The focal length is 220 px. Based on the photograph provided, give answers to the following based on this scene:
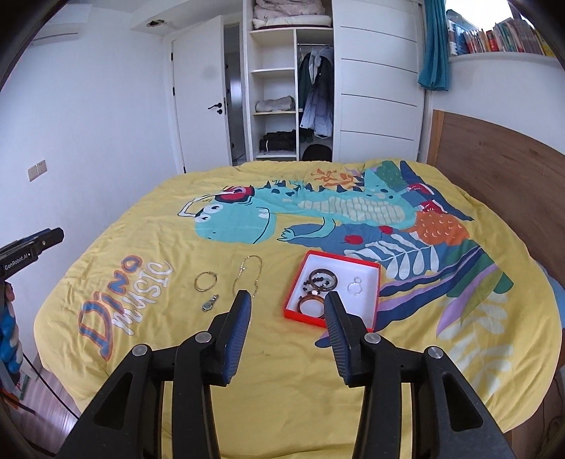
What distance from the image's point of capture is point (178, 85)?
1.724m

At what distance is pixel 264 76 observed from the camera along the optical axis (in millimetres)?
1560

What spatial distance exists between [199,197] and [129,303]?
670 millimetres

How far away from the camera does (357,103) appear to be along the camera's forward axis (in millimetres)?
1331

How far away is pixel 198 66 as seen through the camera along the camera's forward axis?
1493 millimetres

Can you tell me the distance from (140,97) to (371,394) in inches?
100.20

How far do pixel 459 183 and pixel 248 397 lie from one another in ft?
4.620

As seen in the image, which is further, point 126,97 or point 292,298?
point 126,97

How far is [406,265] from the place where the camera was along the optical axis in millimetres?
572

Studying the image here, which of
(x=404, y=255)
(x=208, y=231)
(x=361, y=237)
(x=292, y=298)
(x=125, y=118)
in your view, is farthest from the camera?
(x=125, y=118)

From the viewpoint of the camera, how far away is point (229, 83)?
1594 millimetres

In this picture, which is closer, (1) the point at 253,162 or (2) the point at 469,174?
(2) the point at 469,174

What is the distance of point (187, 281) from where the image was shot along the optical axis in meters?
0.573

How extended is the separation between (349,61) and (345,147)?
2.340 feet

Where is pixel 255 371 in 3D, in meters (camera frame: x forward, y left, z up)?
(0.367, 0.063, -0.255)

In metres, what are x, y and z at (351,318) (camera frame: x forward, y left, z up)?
(0.093, -0.030, -0.036)

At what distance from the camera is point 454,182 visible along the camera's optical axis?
3.301ft

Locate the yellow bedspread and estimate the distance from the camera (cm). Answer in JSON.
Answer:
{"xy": [182, 323], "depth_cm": 45.3}
